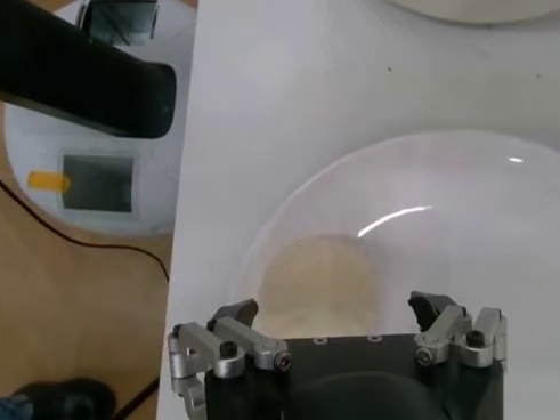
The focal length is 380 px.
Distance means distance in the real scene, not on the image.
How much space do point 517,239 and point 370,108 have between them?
0.463ft

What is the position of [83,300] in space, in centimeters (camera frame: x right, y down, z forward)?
(-54.1, 25.2, 108.4)

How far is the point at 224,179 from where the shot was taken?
0.289 meters

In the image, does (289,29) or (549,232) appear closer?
(549,232)

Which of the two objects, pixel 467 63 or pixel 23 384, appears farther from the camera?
pixel 23 384

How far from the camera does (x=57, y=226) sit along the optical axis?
3.644 feet

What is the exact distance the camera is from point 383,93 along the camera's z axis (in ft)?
0.923

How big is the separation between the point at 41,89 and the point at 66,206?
11.03 inches

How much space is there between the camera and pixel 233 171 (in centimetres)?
28.9

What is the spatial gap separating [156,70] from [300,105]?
66.7 cm

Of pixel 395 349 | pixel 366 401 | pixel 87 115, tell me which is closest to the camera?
pixel 366 401

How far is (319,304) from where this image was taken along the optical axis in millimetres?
240

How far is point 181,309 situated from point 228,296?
0.037m

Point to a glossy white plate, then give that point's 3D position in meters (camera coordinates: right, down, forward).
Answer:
(541, 229), at (0.181, 0.014, 0.243)

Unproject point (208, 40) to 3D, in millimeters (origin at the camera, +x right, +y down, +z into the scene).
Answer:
(-56, -134, 305)

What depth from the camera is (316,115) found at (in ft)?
0.939

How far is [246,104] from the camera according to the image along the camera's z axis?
0.294m

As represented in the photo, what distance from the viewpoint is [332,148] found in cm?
28.1
